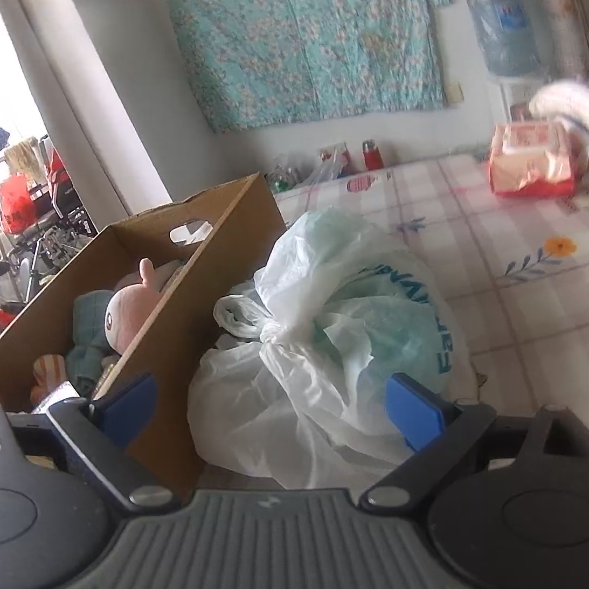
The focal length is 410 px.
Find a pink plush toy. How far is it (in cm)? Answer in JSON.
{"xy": [127, 309], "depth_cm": 44.4}
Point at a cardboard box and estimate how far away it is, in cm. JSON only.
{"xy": [178, 306], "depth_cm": 32.5}
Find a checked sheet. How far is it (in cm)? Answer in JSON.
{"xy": [550, 279], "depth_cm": 31.6}
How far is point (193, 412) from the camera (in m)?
0.275
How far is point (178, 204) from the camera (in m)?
0.592
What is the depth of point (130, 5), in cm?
157.9
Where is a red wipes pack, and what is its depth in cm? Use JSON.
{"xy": [534, 160], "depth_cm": 40.2}
